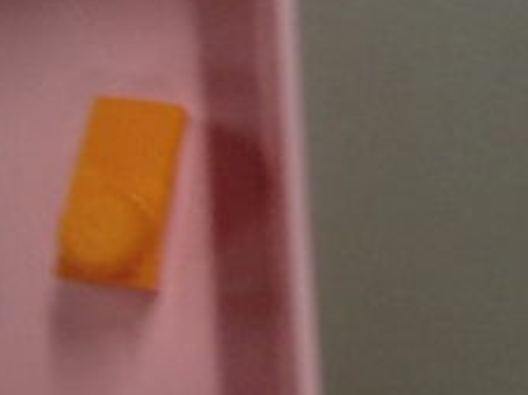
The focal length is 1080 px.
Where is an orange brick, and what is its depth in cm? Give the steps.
Pixel: (113, 225)
Edge pixels: (70, 183), (169, 200)
Apparent span = √((169 - 70)² + (200 - 183)²) = 100 px
True span ≈ 3.2 cm
Distance = focal length × true span / apparent span = 1080 × 3.2 / 100 = 34.6 cm
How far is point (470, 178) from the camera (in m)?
0.38
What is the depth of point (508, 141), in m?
0.38
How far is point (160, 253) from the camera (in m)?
0.38
